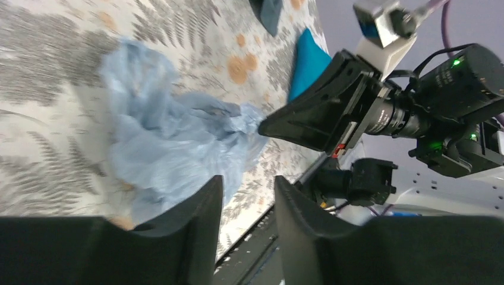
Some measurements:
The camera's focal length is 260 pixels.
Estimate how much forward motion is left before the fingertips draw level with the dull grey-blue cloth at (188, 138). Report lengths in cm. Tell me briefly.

Around 7.6 centimeters to go.

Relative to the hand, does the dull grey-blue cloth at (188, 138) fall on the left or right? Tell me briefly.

Left, I think.

